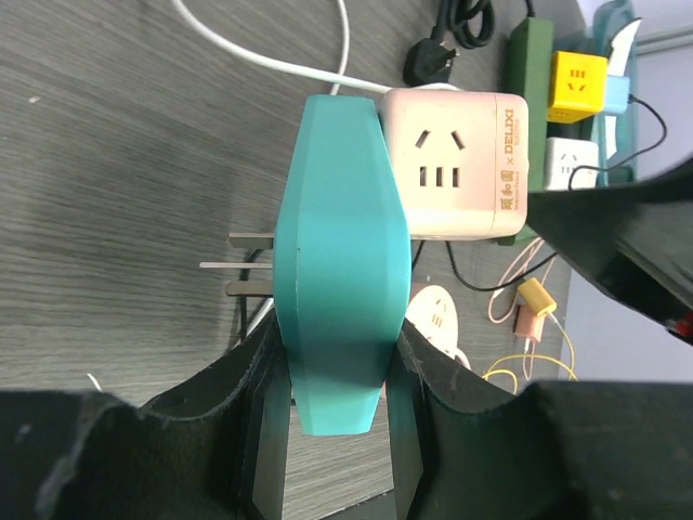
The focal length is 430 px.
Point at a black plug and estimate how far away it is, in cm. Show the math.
Location: (429, 60)
Edge pixels: (406, 57), (449, 71)
Span in pixels = sqrt((449 - 406)^2 + (71 - 57)^2) = 45 px
Physical span: about 3.6 cm
Distance from the camera = focal length * physical span / span in pixels = 430 * 3.6 / 45 = 34.4 cm
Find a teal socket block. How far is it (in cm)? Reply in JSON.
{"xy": [342, 244], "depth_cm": 9.4}
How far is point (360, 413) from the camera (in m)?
0.15
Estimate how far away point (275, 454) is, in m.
0.10
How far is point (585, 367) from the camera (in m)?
0.78
